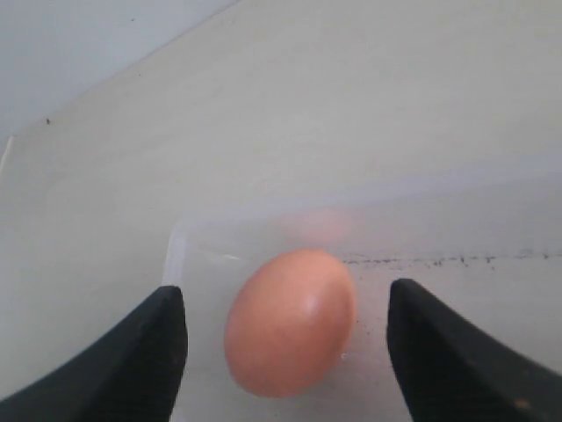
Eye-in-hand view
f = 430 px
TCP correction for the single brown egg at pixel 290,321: Right 0.2 cm / down 1.6 cm.
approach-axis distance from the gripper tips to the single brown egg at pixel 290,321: 1.9 cm.
